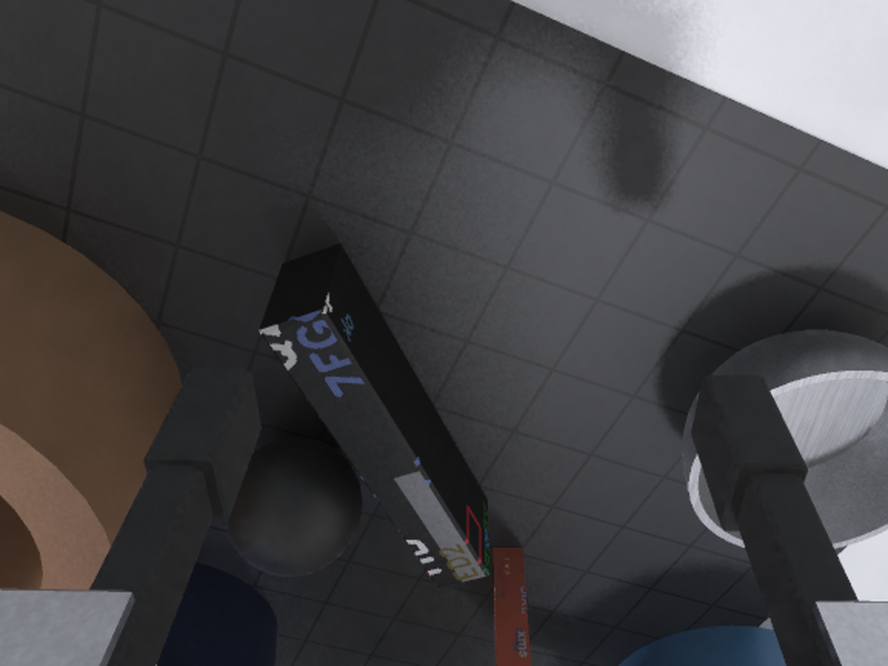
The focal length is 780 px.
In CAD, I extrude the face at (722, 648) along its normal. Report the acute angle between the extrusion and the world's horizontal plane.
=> ~9 deg
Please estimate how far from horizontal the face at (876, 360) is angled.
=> ~87 deg
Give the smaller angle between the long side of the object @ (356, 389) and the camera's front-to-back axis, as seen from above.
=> ~24 deg
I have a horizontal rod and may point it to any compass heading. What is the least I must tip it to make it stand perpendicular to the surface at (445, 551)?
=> ~90 deg
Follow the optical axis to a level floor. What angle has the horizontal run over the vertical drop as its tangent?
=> ~38 deg
